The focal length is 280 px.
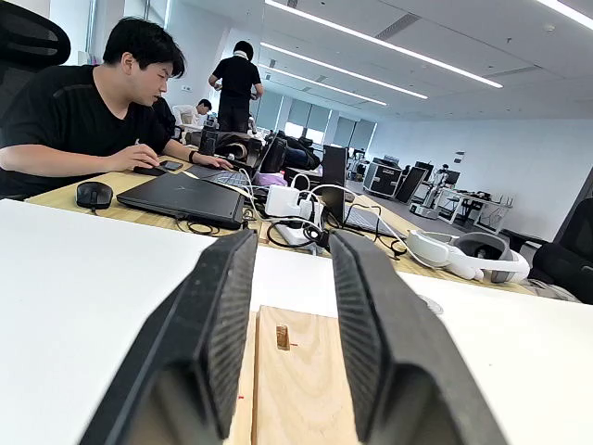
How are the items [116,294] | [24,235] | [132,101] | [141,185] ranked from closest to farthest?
[116,294] → [24,235] → [141,185] → [132,101]

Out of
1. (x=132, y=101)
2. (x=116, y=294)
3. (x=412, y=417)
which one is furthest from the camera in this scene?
(x=132, y=101)

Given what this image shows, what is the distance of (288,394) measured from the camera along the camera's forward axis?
0.756 feet

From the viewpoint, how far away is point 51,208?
46.7cm

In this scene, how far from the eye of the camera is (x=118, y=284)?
33.5cm

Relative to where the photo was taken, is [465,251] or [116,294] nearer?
[116,294]

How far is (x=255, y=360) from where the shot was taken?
0.867 ft

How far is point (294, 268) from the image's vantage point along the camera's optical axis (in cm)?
50.1

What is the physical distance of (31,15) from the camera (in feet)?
3.063

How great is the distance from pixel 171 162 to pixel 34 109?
0.422 metres

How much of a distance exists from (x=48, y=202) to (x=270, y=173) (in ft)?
2.487

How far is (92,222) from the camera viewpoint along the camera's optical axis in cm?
46.1

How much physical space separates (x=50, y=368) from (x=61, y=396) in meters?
0.030

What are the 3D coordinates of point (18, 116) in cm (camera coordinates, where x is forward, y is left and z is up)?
(75.1, 75.1, 30.8)

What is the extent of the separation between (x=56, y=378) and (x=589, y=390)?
2.048 ft

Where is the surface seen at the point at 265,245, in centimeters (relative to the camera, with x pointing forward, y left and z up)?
(59.3, 6.2, -3.2)

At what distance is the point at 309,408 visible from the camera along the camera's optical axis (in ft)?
0.728

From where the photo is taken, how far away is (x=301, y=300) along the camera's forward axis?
40.7 cm

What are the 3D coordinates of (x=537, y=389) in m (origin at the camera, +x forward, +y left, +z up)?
(0.356, -0.310, -0.204)

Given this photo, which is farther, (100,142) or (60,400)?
(100,142)

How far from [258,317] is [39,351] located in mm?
189

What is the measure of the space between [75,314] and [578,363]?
2.305ft
